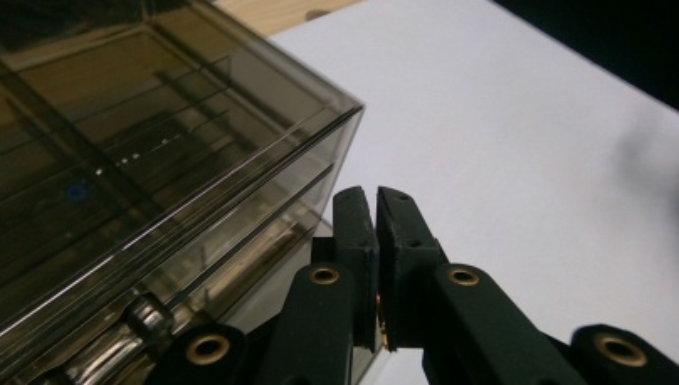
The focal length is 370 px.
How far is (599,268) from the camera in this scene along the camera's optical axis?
27.6 centimetres

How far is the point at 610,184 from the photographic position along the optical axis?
341mm

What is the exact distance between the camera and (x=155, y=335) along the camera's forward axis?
0.316 feet

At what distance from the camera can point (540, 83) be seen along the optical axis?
42.0cm

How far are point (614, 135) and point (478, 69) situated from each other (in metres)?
0.162

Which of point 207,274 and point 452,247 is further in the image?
point 452,247

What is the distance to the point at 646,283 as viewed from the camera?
279 mm

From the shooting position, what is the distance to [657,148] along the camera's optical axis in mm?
398

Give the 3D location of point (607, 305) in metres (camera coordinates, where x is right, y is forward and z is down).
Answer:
(0.190, 0.257, 0.080)

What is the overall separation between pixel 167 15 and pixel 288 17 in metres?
0.236

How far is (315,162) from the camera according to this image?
0.489ft

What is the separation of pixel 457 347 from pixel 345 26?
1.270 feet

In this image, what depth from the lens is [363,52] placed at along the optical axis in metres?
0.369

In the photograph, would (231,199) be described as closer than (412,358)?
Yes

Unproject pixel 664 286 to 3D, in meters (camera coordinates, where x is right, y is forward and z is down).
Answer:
(0.253, 0.282, 0.073)

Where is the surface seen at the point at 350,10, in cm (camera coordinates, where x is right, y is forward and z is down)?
(1.2, 41.0, -20.4)

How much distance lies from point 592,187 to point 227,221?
0.345 m

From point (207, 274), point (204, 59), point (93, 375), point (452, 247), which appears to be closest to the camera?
point (93, 375)

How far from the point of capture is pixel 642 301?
267 millimetres

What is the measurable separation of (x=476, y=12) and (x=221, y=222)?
0.505m

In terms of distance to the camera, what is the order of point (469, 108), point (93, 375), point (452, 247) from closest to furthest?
point (93, 375), point (452, 247), point (469, 108)

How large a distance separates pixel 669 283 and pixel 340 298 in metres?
0.343

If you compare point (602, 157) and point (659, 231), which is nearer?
point (659, 231)
